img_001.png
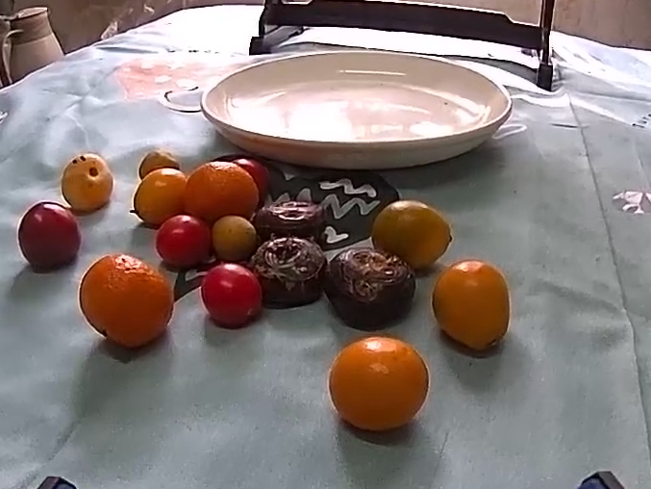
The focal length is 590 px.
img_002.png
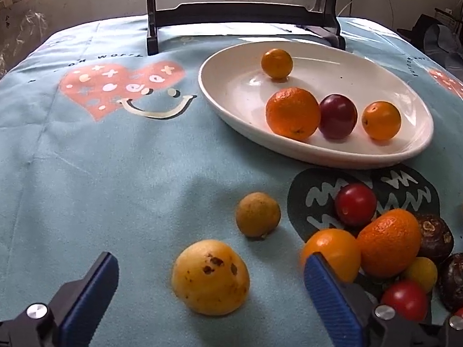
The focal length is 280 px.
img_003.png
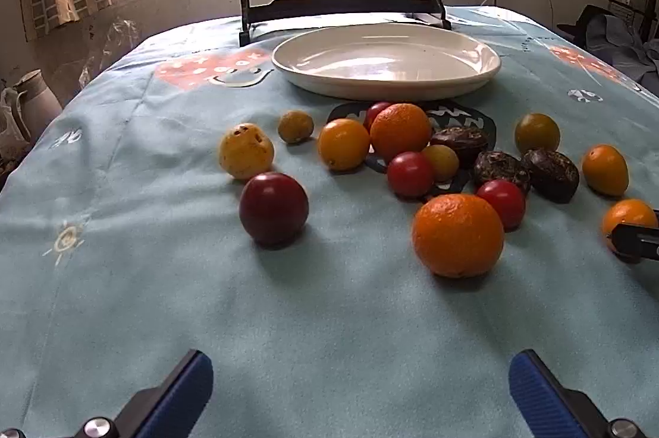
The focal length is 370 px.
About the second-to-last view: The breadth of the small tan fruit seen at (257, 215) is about 0.028 metres.
